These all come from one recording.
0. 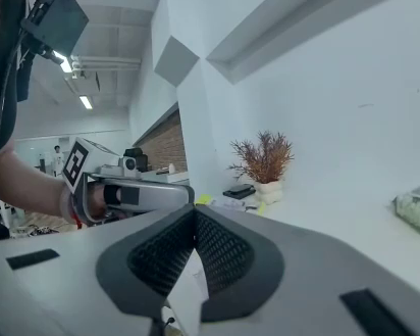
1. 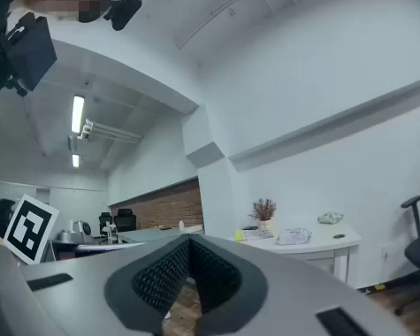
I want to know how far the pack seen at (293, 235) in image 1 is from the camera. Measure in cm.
around 61.6 cm
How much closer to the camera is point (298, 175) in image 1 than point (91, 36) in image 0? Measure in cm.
60.7 cm
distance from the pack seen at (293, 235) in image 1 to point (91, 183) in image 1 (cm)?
around 658.0 cm
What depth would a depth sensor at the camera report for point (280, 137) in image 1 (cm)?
around 113.2 cm
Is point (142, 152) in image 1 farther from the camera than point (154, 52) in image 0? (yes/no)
yes
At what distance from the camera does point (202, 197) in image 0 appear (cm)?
around 65.8 cm
